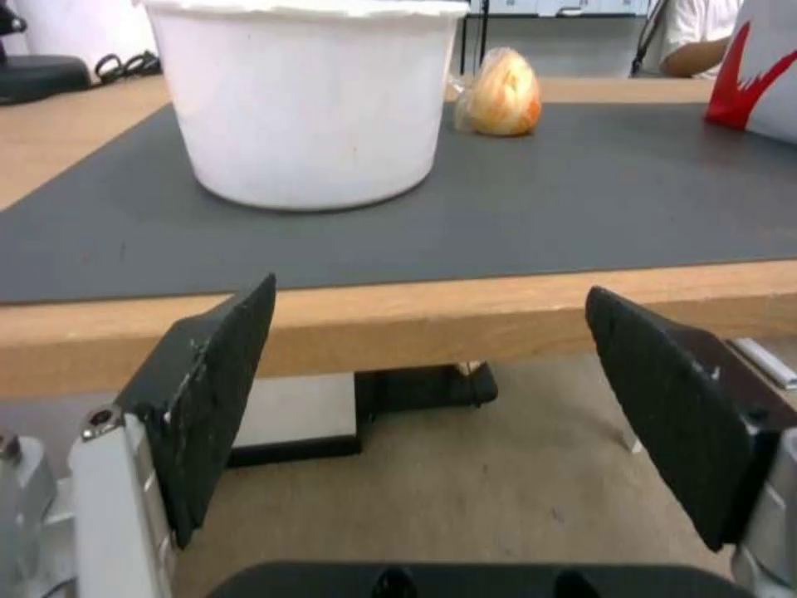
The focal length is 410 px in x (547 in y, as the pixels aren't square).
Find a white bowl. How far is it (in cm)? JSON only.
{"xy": [308, 100], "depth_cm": 23.5}
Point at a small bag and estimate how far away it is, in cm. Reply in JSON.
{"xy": [754, 98], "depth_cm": 45.2}
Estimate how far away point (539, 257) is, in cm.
24.4
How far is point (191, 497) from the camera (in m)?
0.08
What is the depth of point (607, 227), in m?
0.28
